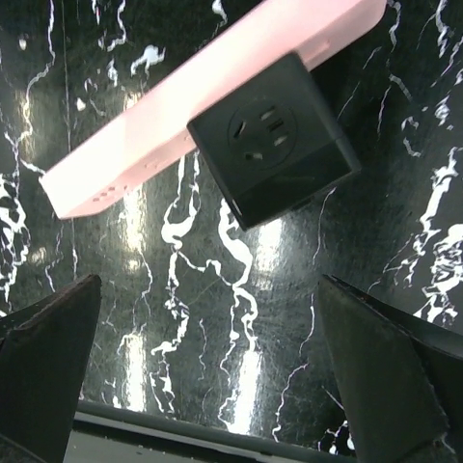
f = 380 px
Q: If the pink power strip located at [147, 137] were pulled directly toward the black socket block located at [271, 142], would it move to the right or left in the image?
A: Right.
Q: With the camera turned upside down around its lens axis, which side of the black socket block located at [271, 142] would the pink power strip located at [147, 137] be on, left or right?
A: Right.
